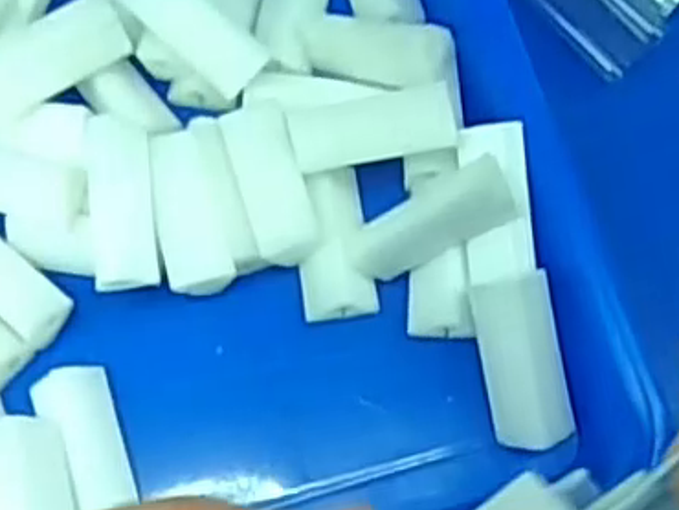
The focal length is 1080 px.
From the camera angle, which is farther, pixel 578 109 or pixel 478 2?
pixel 578 109

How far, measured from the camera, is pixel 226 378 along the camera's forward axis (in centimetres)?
30.5

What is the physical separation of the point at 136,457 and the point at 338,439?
5.6 cm

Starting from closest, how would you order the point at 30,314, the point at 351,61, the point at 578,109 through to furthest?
the point at 30,314
the point at 351,61
the point at 578,109

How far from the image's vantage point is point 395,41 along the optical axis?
314 mm

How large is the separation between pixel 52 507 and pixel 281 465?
6.2 cm

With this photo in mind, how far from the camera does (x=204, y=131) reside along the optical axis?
1.019 feet

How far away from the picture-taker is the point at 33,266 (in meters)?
0.303

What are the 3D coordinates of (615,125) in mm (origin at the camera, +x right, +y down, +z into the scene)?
(91, -43, 357)

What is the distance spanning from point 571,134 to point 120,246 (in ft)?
0.516

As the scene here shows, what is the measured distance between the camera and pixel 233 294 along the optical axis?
0.309 m

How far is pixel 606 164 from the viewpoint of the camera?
35.9cm

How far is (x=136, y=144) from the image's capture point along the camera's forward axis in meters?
0.299

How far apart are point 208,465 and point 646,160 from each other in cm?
17.2

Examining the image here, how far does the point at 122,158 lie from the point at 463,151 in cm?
9.5

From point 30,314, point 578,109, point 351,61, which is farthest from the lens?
point 578,109

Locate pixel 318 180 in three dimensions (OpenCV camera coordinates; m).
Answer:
(-0.006, -0.021, 0.307)

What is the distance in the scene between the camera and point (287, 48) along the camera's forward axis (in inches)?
12.97

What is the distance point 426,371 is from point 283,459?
0.153 feet

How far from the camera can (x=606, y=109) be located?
356 millimetres

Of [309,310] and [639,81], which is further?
[639,81]

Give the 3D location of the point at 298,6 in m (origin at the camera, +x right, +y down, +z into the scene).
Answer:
(-0.013, -0.077, 0.332)

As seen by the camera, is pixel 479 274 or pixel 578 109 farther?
pixel 578 109
